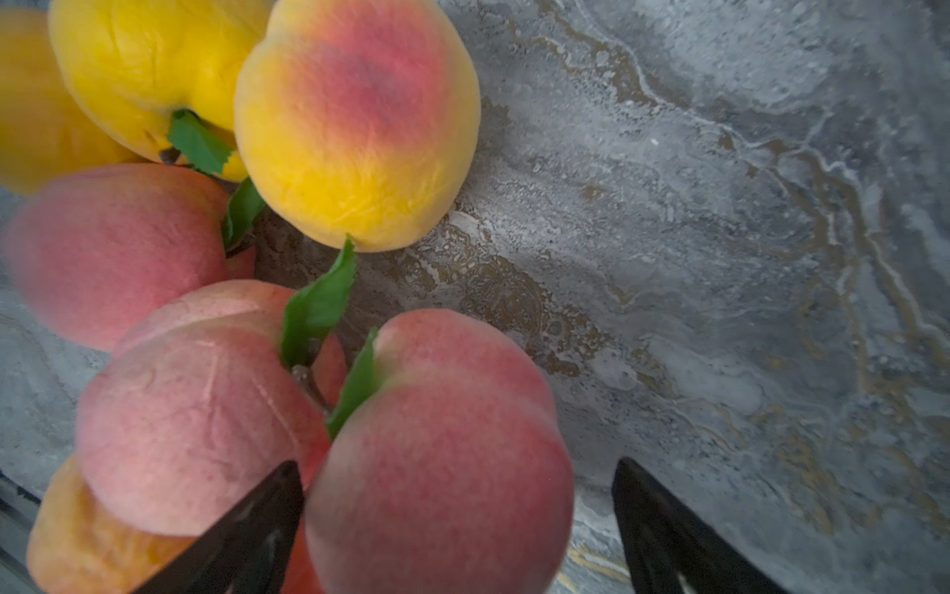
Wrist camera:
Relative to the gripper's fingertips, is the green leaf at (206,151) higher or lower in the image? Higher
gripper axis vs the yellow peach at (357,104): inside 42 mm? No
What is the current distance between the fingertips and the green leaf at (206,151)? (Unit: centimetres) 13.2
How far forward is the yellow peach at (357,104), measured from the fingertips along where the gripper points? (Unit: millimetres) 30
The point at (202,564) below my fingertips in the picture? Yes
